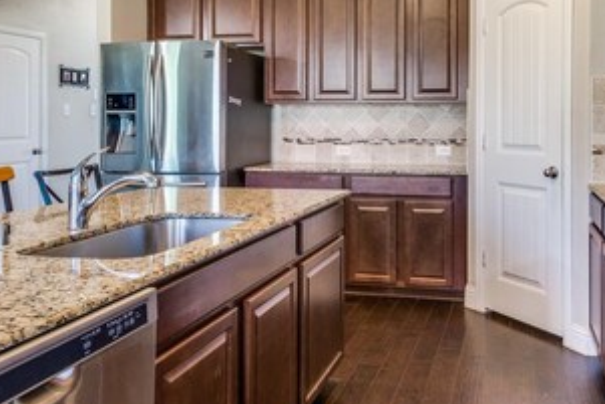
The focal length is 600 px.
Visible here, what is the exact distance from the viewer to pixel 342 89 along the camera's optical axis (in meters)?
4.15

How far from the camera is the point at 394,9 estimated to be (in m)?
3.91

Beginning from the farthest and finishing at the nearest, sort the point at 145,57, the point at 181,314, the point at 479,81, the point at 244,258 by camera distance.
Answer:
1. the point at 145,57
2. the point at 479,81
3. the point at 244,258
4. the point at 181,314

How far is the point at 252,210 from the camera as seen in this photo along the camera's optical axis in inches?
86.2

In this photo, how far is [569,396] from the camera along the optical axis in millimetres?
2506

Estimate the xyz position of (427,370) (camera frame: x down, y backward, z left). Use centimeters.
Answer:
(78, -286, -60)

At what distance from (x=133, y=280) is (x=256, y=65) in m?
3.22

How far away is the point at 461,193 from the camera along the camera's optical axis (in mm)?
3719

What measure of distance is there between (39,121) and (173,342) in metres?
5.40

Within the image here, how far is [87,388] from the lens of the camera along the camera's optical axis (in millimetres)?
1200

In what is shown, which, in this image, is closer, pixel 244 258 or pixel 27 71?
pixel 244 258

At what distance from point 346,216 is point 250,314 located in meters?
2.22

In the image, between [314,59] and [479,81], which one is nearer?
[479,81]

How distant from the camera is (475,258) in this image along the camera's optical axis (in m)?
3.64

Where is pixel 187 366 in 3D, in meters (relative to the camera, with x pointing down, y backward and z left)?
(0.38, -1.54, 0.26)

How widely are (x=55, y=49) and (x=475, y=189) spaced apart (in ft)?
15.5

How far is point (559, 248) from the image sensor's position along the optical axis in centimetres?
300

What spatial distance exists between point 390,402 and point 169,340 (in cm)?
141

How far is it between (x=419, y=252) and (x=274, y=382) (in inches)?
79.1

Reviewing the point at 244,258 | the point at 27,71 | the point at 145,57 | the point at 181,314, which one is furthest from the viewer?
the point at 27,71

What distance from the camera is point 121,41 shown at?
4.28 m

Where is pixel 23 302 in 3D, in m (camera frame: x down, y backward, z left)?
(0.17, -1.17, 0.48)
